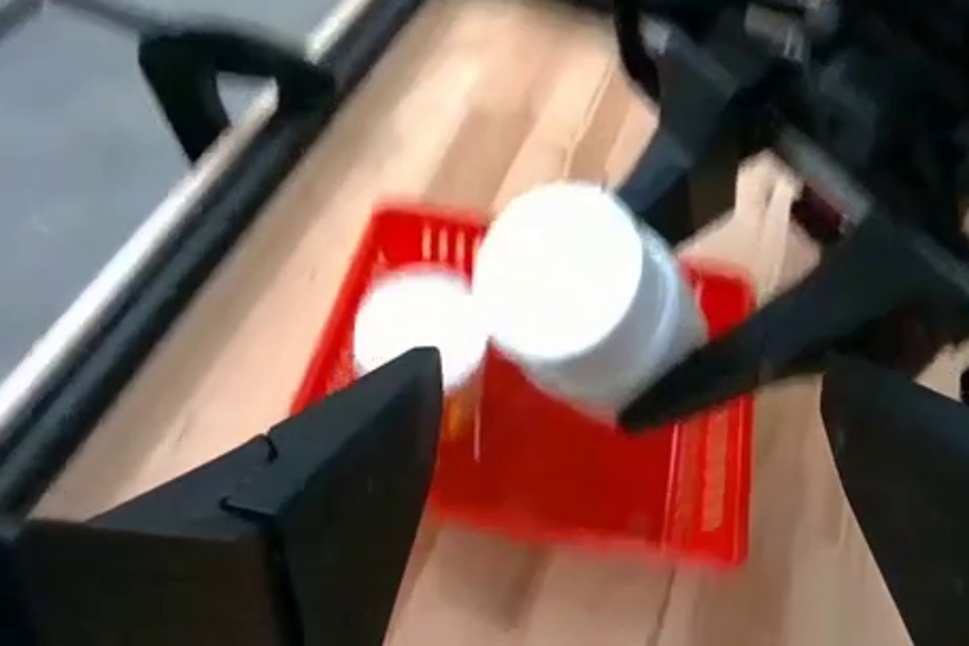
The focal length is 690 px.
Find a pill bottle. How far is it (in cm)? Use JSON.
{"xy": [587, 304], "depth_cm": 13.0}
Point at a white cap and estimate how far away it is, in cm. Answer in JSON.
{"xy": [417, 309], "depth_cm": 23.3}
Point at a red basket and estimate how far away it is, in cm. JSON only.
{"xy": [568, 483], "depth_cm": 27.4}
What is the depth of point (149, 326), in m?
0.28
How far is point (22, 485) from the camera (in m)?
0.24
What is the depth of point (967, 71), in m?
0.14
